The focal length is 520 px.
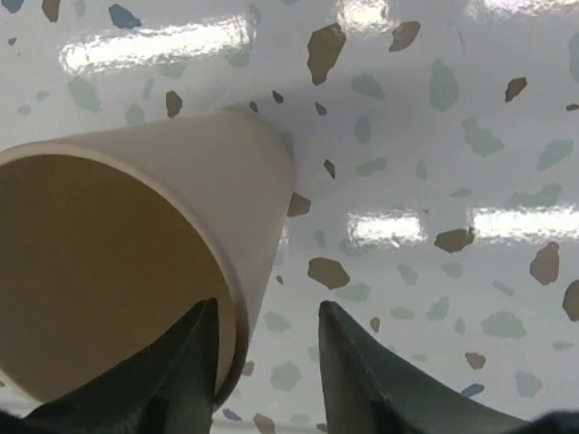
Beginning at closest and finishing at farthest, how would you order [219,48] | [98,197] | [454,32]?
1. [98,197]
2. [454,32]
3. [219,48]

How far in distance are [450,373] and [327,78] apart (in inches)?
6.15

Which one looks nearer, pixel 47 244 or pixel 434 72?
pixel 47 244

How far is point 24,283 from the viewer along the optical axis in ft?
0.522

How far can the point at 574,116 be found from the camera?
0.210 meters

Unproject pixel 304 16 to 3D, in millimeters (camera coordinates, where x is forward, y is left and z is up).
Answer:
(219, -6, 82)

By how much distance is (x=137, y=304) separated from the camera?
193 millimetres

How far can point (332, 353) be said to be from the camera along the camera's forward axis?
0.100 m

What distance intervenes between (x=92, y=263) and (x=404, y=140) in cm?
13.6

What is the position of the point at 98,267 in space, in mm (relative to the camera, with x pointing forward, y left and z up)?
(189, 70, -19)

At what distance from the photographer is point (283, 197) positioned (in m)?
0.208

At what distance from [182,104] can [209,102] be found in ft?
0.043

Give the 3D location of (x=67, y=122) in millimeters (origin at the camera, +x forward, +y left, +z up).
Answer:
(260, 111, 47)

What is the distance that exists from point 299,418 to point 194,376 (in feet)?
0.684

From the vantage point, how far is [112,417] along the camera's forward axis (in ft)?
0.219

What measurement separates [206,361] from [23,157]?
65 mm

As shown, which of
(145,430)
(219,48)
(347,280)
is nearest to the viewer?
(145,430)

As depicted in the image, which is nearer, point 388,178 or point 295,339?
point 388,178

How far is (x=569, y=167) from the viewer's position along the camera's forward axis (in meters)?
0.216

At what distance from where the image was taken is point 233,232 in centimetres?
12.9

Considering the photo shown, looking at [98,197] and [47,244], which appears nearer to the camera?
[47,244]

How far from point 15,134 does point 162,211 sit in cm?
10.7

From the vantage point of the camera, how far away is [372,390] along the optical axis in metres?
0.081
